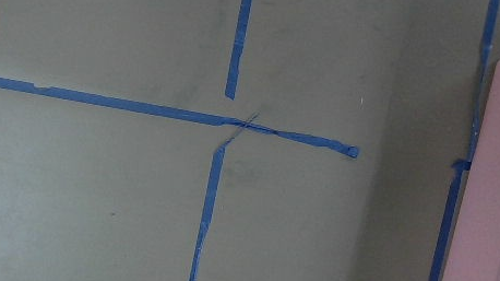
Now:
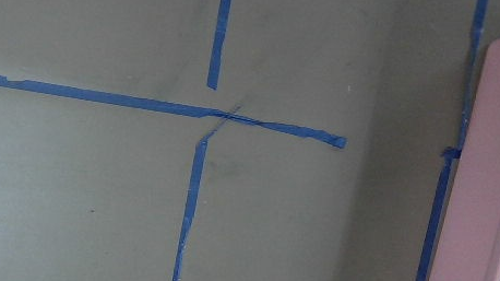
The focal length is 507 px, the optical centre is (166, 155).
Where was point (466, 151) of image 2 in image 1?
[476, 163]
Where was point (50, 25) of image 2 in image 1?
[77, 35]
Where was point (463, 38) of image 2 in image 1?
[472, 54]
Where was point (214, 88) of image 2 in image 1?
[232, 97]
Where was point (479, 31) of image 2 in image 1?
[488, 47]
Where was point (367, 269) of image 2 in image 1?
[378, 276]
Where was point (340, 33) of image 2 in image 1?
[353, 47]
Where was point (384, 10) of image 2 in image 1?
[397, 26]
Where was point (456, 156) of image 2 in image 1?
[466, 168]
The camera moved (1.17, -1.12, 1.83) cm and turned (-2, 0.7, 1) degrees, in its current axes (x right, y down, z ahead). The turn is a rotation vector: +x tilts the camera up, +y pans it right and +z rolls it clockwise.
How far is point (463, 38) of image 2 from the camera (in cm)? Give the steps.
Match in image 1: (472, 54)
Lens distortion: small
Without the rotation = (472, 54) rotated by (2, -0.7, -1) degrees = (464, 31)
Disparity in y = 31 - 38 = -7 px, too small to triangulate
Depth ~ 46.9 cm
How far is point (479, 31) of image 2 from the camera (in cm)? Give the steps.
Match in image 1: (488, 47)
Lens distortion: small
Without the rotation = (488, 47) rotated by (2, -0.7, -1) degrees = (480, 24)
Disparity in y = 24 - 31 = -7 px, too small to triangulate
Depth ~ 46.8 cm
